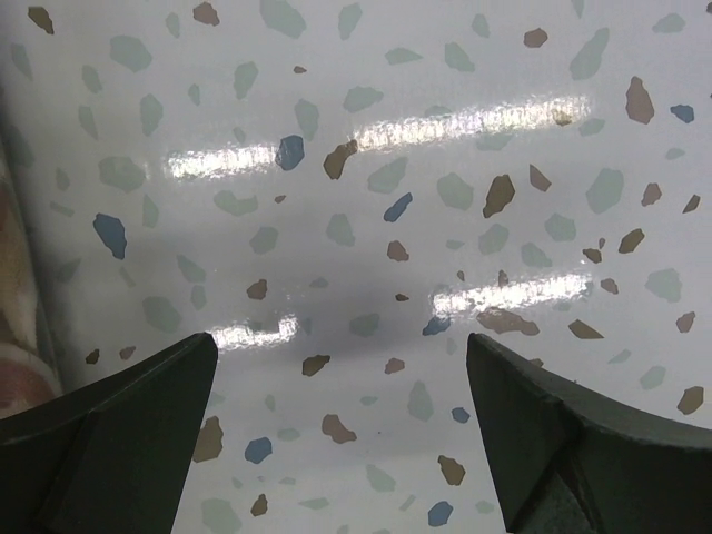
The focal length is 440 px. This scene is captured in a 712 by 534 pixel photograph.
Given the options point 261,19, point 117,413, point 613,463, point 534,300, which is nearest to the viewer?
point 613,463

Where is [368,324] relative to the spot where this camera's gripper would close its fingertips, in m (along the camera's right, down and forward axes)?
(0.011, 0.001, 0.057)

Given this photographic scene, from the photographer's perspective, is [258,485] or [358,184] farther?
[258,485]

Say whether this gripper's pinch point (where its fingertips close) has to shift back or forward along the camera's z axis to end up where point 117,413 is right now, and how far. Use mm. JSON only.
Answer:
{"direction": "back", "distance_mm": 61}

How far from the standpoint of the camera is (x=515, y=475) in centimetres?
10.2

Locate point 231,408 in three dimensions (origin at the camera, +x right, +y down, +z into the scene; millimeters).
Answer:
(-64, 67, 211)

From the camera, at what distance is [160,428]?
0.11m

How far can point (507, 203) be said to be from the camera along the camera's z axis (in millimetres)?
197

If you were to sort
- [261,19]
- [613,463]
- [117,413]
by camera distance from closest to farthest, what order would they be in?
[613,463] → [117,413] → [261,19]

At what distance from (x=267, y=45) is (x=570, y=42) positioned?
130 mm

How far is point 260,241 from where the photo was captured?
0.20 meters

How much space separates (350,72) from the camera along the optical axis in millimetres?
186

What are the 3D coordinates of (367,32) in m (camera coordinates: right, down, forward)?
(0.002, -0.101, 0.183)

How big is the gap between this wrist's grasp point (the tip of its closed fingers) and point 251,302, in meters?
0.07

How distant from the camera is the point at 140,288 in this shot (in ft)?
0.65

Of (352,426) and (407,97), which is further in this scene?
(352,426)

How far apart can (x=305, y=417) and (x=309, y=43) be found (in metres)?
0.17

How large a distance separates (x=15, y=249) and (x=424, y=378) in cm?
18.4

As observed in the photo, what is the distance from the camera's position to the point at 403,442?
0.22m

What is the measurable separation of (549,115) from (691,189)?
0.252ft

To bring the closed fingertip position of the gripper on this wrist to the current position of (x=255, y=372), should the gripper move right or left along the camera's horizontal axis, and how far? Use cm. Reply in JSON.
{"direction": "left", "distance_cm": 4.4}

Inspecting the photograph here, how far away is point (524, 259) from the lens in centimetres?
20.2

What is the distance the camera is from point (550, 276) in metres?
0.20

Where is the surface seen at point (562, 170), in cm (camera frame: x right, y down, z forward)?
(9.0, -4.5, 19.6)

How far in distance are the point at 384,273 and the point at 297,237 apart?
1.69 inches

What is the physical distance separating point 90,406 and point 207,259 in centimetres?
11.9

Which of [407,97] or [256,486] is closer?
[407,97]
